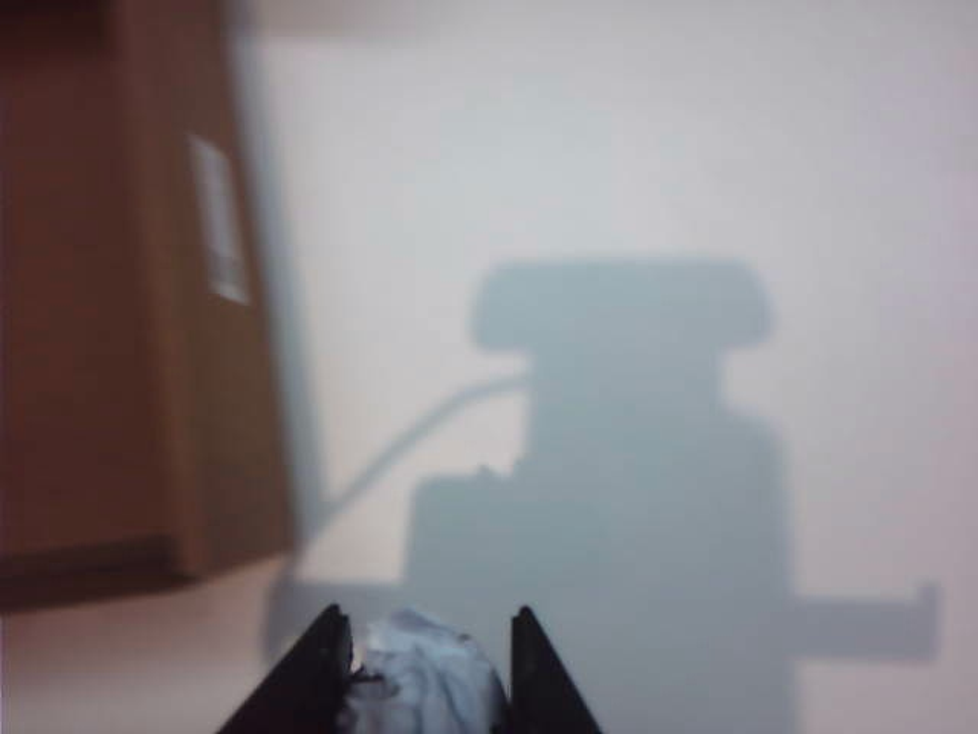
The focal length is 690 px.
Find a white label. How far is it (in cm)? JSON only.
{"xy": [220, 213], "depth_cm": 18.9}
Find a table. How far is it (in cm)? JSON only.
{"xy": [642, 461], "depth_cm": 20.3}
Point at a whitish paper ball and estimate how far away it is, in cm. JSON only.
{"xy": [420, 682], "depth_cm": 8.9}
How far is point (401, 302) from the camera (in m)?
0.213
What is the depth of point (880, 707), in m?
0.191
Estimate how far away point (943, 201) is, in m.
0.205
